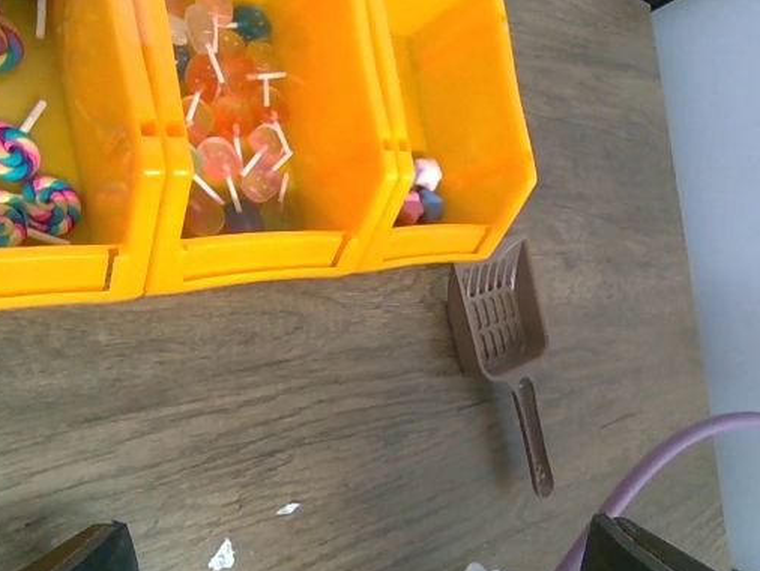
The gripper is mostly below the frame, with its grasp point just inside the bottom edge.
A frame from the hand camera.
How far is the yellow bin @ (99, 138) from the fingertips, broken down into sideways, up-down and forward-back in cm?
Left by 10.8 centimeters, up by 4.5 centimeters, forward by 18.5 centimeters
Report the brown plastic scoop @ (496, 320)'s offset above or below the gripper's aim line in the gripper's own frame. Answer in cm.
Down by 10.7 centimeters
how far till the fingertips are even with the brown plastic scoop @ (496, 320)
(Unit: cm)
34.9 centimeters
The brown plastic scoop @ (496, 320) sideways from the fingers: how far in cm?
Right by 10.7 centimeters
